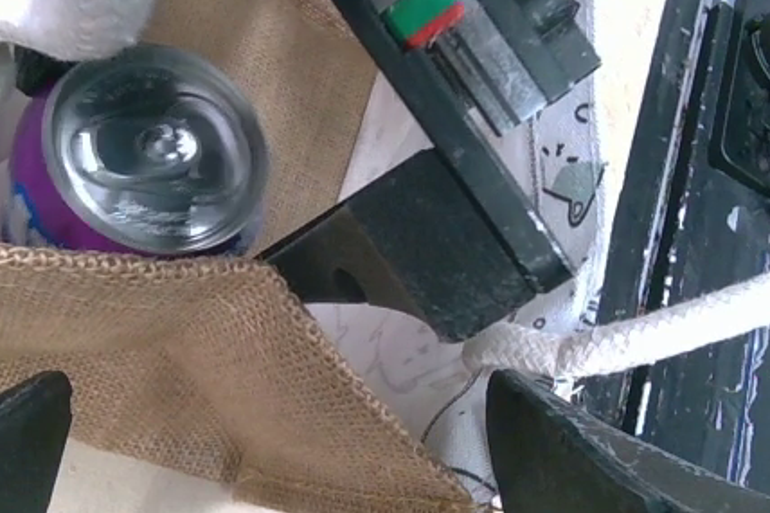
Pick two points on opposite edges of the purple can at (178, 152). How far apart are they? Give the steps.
Actual size ~ 5.9 cm
Edge pixels: (15, 139), (267, 160)
Size in pixels = sqrt((267 - 15)**2 + (160 - 139)**2) = 253 px
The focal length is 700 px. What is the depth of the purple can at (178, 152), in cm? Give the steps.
Distance from the camera = focal length * actual size / size in pixels = 700 * 5.9 / 253 = 16.3 cm
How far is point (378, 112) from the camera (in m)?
0.328
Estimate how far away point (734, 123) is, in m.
0.423
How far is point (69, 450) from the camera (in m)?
0.249
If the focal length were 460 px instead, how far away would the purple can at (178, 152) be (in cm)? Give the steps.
Distance from the camera = focal length * actual size / size in pixels = 460 * 5.9 / 253 = 10.7 cm
